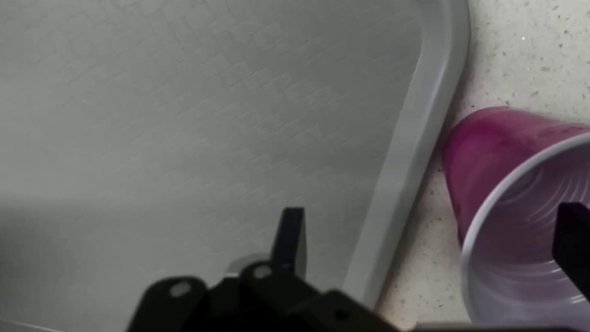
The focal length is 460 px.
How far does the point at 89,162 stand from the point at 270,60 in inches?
4.69

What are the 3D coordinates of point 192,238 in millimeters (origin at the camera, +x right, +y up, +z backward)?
(-61, -44, -286)

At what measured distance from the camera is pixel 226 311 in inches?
4.40

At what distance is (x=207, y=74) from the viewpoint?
0.252 metres

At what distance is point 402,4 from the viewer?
23.1cm

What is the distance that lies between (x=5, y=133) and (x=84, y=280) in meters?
0.098

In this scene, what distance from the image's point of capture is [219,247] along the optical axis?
28.7 centimetres

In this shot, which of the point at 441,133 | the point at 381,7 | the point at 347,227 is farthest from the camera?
the point at 347,227

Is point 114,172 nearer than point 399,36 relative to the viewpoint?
No

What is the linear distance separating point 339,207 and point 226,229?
69mm

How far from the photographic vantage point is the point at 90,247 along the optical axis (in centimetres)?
29.5

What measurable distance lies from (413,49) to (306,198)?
0.102 meters

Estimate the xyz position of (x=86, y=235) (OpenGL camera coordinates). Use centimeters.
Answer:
(-12.4, -4.1, -29.2)

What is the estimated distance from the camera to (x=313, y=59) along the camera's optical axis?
0.802 ft

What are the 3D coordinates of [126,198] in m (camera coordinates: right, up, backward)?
(-0.097, -0.019, -0.281)

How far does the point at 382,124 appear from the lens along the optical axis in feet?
0.828

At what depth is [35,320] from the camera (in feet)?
1.041

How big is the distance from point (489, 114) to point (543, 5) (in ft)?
0.205

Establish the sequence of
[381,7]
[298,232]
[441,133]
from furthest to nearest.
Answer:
[441,133]
[381,7]
[298,232]

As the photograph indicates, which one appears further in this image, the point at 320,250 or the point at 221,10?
the point at 320,250

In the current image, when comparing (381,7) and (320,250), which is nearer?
(381,7)

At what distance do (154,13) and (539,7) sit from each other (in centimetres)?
19.6

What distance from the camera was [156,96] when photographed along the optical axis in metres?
0.259
